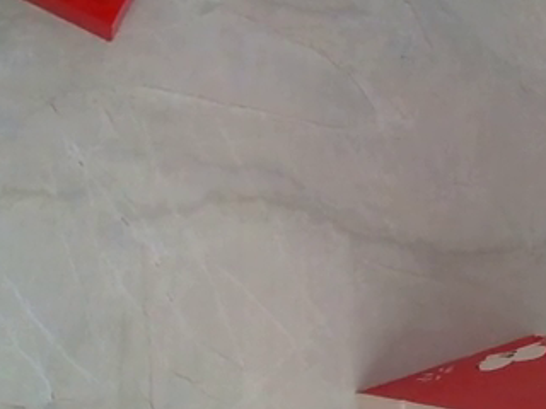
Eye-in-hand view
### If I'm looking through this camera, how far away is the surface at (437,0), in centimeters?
38 cm

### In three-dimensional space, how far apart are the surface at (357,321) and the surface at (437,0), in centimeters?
19 cm

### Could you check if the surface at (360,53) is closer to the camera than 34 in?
Yes

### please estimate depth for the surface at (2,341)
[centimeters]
29 cm

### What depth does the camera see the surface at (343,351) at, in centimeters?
33 cm

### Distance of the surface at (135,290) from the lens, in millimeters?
310 mm

